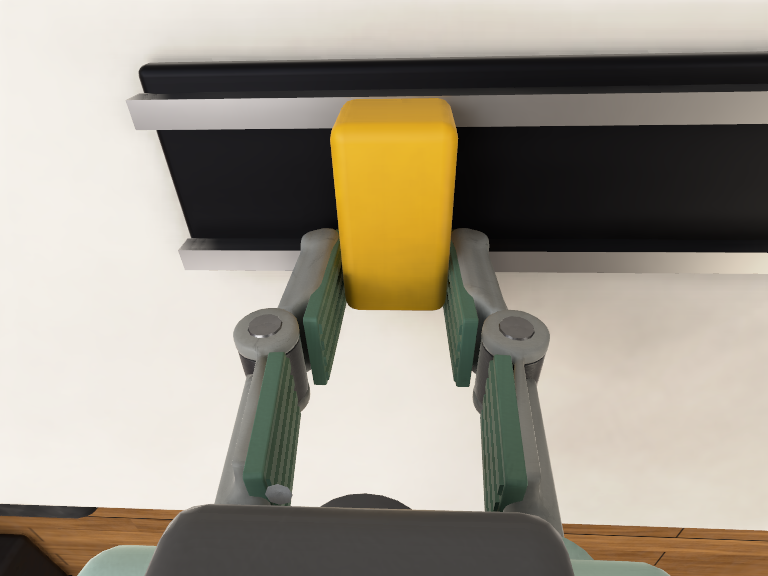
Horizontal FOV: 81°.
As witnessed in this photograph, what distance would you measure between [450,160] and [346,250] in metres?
0.04

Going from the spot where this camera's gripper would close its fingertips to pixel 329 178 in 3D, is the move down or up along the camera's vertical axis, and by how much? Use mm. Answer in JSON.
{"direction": "up", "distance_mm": 34}

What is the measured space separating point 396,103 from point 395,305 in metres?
0.05

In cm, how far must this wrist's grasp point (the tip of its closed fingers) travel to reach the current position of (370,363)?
7.4

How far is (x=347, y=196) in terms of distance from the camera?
11.0 centimetres

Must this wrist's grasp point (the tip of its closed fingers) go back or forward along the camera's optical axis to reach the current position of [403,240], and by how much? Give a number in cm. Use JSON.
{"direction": "back", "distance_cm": 2.0}

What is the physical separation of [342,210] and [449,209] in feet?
0.09

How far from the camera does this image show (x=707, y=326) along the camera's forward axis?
0.590ft

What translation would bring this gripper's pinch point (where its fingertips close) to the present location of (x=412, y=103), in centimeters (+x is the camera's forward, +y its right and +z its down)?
(-2.2, 0.4, -4.7)

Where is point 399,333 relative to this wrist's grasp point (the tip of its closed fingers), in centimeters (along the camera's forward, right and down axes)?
(5.4, 0.4, 2.0)

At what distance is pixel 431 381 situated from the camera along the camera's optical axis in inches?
8.15

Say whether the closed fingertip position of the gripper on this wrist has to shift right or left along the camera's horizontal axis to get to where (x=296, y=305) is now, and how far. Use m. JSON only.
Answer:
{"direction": "left", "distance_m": 0.025}

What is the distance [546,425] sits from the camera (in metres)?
0.22

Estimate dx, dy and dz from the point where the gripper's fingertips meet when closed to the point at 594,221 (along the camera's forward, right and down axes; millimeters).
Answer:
(9, 66, -21)

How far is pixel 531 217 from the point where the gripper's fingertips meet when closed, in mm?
52

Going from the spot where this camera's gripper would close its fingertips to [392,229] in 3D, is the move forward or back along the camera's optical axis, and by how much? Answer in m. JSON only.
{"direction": "back", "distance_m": 0.022}

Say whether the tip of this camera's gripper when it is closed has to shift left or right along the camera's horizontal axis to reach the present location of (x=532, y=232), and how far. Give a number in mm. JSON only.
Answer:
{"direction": "right", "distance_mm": 47}

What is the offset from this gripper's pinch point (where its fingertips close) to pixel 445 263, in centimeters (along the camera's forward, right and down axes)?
(-1.5, 1.4, -0.6)

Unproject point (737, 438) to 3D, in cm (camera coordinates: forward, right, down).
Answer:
(22.1, 17.5, 7.4)

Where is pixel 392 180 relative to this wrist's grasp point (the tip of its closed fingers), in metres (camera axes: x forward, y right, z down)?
(-0.030, -0.001, -0.025)
